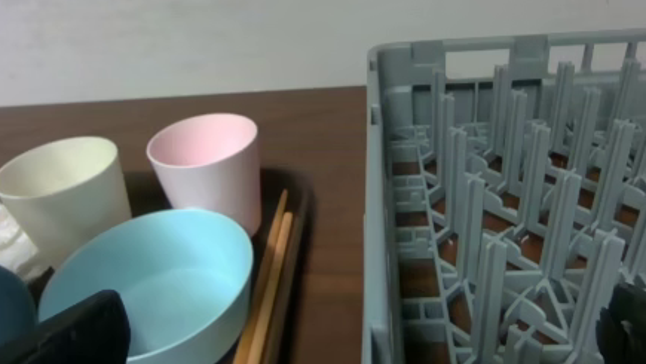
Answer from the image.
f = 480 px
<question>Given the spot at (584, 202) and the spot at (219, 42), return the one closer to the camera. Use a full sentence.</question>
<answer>When the spot at (584, 202) and the spot at (219, 42) are compared by distance to the camera, the closer is the spot at (584, 202).</answer>
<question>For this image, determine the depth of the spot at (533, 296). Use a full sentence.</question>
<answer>From the viewpoint of this photo, the spot at (533, 296) is 290 mm away.</answer>
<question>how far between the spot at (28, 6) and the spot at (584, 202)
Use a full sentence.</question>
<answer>Between the spot at (28, 6) and the spot at (584, 202), the distance is 658 mm.</answer>
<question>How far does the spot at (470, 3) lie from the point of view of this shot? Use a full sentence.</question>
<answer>The range from the camera to the spot at (470, 3) is 548 mm.</answer>
